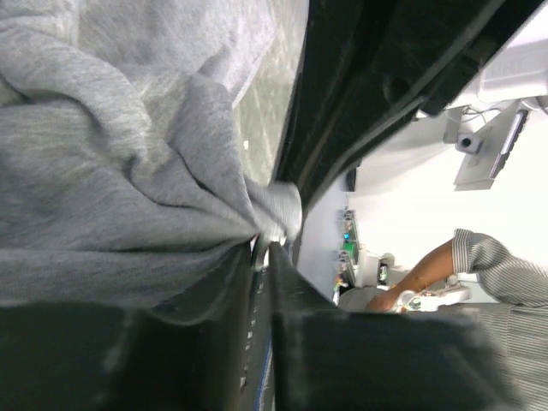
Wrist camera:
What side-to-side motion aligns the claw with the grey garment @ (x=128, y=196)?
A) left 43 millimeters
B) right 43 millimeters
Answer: A) left 43 millimeters
